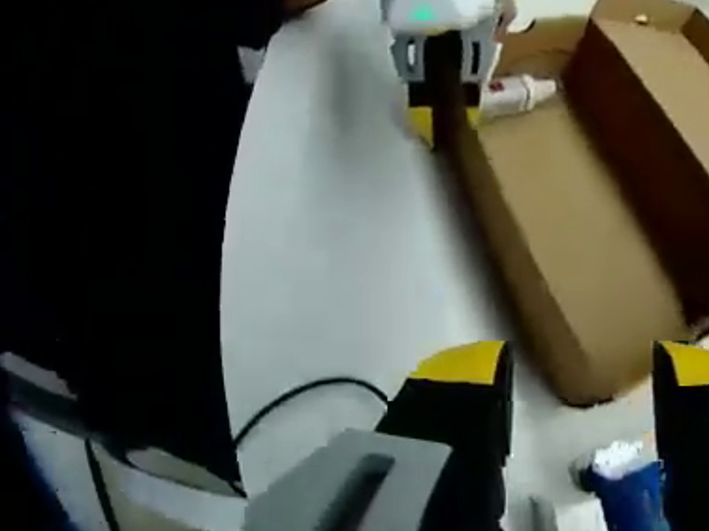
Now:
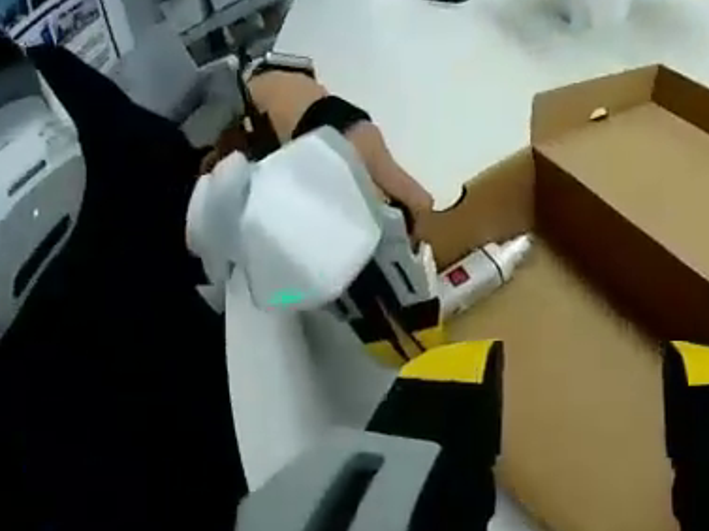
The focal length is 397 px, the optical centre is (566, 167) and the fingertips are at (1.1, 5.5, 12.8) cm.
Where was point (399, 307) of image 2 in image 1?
[458, 81]
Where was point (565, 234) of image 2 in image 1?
[583, 95]
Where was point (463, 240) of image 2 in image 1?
[509, 63]
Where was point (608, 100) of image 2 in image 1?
[652, 14]
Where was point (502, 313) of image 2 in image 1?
[518, 136]
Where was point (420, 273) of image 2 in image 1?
[488, 60]
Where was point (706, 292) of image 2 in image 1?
[691, 169]
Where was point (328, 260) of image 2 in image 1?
out of view
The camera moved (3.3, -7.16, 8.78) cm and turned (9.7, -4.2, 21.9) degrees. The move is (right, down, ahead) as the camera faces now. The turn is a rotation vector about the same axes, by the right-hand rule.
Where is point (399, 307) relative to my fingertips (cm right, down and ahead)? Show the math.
In image 1: (458, 81)
Lens distortion: too large to triangulate
Estimated depth ≈ 22.4 cm
Right of the camera ≈ -10.6 cm
Down from the camera ≈ 8.9 cm
Offset = (right, down, depth) - fingertips = (-10.6, 8.9, 22.4) - (1.1, 5.5, 12.8) = (-11.7, 3.4, 9.6) cm
Would closing now pinch that exact spot? no
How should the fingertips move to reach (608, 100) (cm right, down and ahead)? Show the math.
In image 1: (652, 14)
Lens distortion: too large to triangulate
Estimated depth ≈ 34.8 cm
Right of the camera = (x - centre x) · depth / focal length = (608 - 566) · 34.8 / 397 = 3.7 cm
Down from the camera = (y - centre y) · depth / focal length = (100 - 167) · 34.8 / 397 = -5.9 cm
Offset = (right, down, depth) - fingertips = (3.7, -5.9, 34.8) - (1.1, 5.5, 12.8) = (2.6, -11.4, 22.0) cm
Would closing now pinch that exact spot? no
